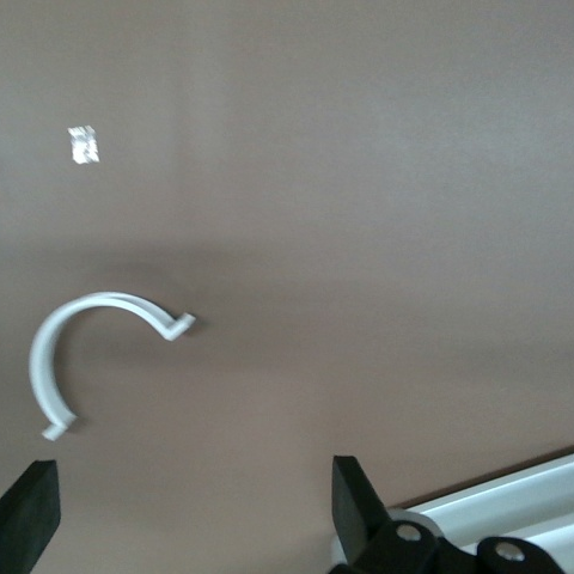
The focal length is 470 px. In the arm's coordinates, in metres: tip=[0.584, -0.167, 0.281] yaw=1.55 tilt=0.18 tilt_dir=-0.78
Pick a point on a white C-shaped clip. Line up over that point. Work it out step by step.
White C-shaped clip: at (47, 348)
Spot straight below the gripper: (253, 292)
Offset right in the image ≈ -0.208 m
Offset up in the image ≈ -0.057 m
Image right, in the arm's axes = (cos(yaw), sin(yaw)) = (cos(1.55), sin(1.55)) = (0.021, 1.000)
Image up, in the arm's axes = (-sin(yaw), cos(yaw)) = (-1.000, 0.021)
Move = offset right * image right + offset up * image up = -0.208 * (0.021, 1.000) + (-0.057) * (-1.000, 0.021) = (0.053, -0.209) m
Target = tip + move = (0.584, -0.167) + (0.053, -0.209) = (0.637, -0.376) m
Distance to move = sqrt(0.053^2 + (-0.209)^2) = 0.216 m
Lined up already (within 0.02 m)? 0.216 >= 0.02, so no
